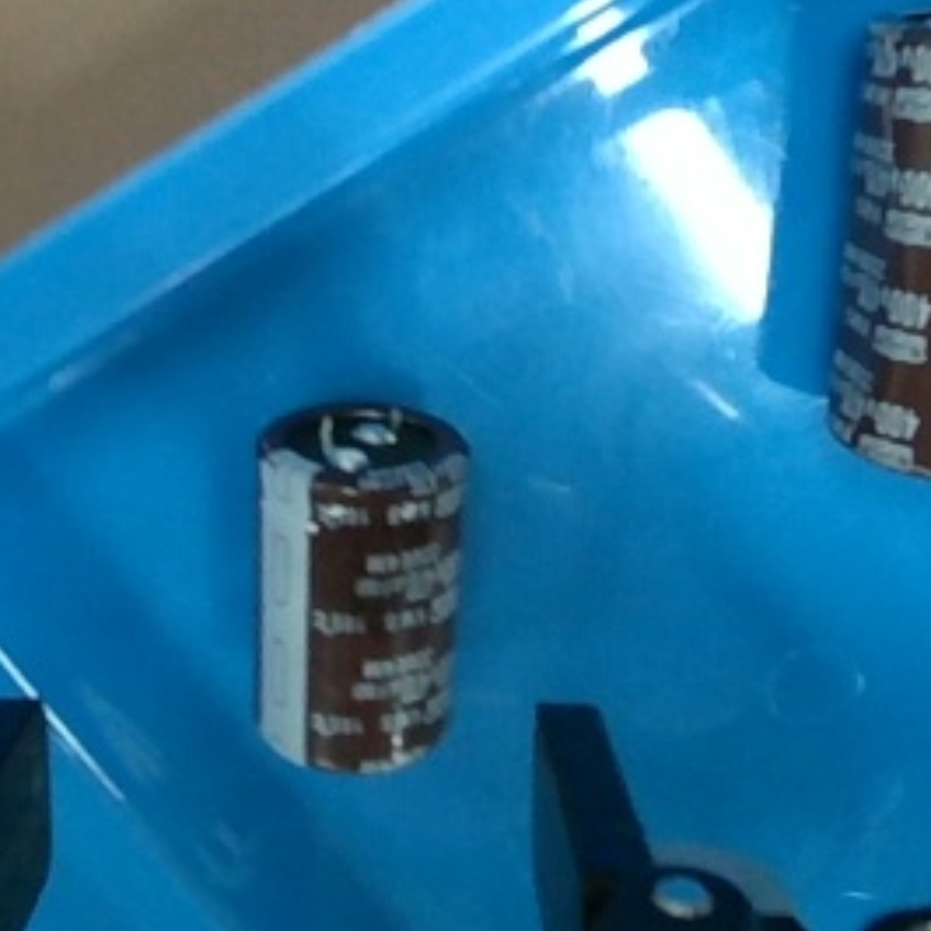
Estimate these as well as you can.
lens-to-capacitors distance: 7 in
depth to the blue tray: 6 in
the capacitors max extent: 2 in
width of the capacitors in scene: 1 in
